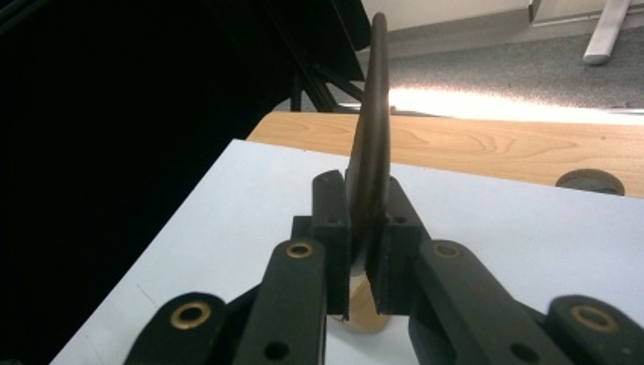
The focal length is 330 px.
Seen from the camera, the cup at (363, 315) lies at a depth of 0.26m.
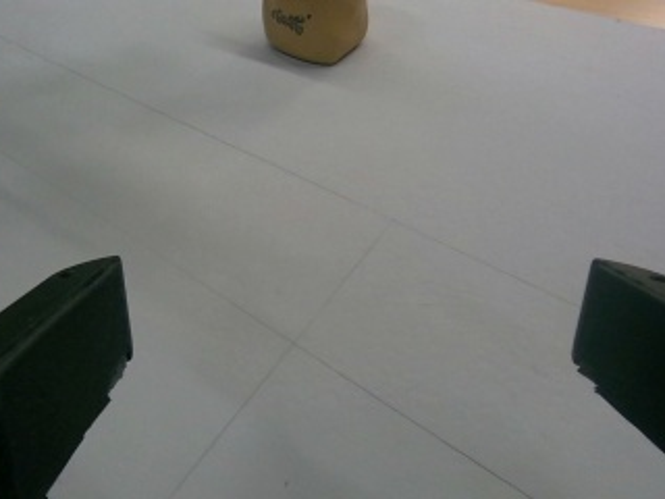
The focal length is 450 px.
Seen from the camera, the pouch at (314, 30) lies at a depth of 0.33m.
